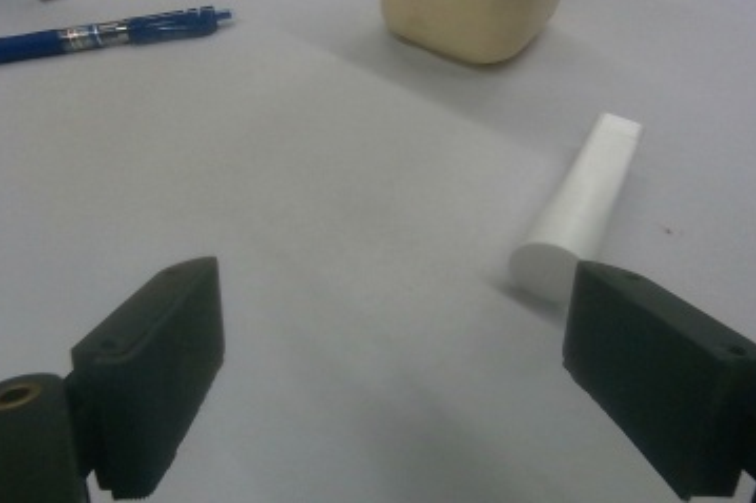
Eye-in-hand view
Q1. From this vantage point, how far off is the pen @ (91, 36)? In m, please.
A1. 0.252 metres

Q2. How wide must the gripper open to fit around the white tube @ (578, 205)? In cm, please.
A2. 2.0 centimetres

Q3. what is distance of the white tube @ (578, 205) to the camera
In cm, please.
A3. 15.6 centimetres

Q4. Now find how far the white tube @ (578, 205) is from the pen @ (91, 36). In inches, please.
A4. 10.3 inches

